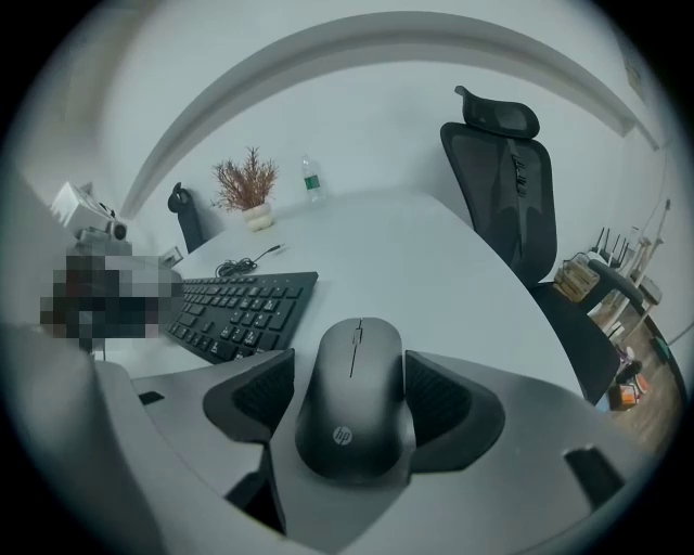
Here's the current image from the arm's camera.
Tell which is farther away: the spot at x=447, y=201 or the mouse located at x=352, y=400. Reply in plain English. When the spot at x=447, y=201 and the mouse located at x=352, y=400 are compared by camera distance, the farther is the spot at x=447, y=201.
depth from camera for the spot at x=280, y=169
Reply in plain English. Seen from the camera, the spot at x=280, y=169 lies at a depth of 73.2 centimeters.
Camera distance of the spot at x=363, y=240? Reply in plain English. The depth of the spot at x=363, y=240 is 28.3 centimeters.
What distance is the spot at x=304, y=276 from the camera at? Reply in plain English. The distance between the camera and the spot at x=304, y=276 comes out to 19.2 centimeters.
